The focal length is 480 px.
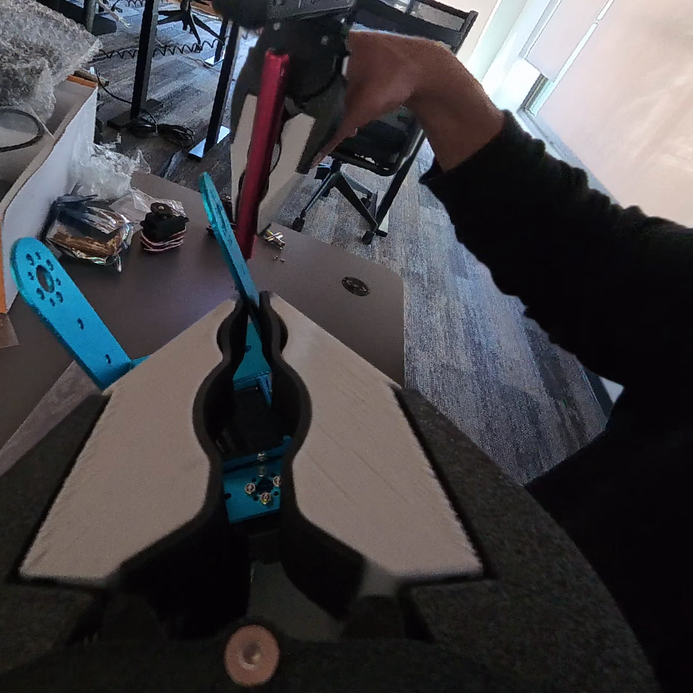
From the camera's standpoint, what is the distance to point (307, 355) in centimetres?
10.6

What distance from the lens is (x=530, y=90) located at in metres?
4.876

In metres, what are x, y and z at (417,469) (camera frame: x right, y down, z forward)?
(0.010, 0.020, 0.082)

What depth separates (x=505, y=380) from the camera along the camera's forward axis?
2.040 m

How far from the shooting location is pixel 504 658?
0.195ft

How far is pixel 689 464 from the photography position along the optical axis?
33.5cm

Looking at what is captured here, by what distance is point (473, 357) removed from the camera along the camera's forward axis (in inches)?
81.76

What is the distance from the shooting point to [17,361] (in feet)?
1.033

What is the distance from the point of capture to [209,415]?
0.300ft

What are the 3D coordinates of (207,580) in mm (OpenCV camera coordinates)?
(-84, 137, 270)

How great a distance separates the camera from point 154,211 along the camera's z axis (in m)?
0.446
